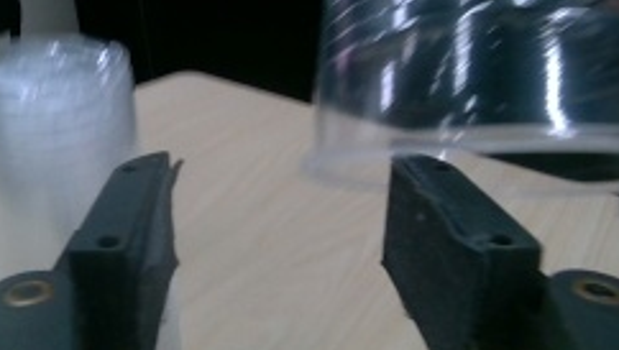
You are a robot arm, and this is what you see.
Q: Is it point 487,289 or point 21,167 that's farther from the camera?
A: point 21,167
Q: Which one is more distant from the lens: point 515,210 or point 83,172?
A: point 515,210
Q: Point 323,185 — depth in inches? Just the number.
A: 18.7
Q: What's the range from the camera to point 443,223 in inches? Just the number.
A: 3.3
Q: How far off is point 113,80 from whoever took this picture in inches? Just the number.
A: 6.4
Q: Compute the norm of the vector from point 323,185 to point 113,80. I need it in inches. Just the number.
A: 12.7
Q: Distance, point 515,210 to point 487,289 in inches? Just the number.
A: 16.3
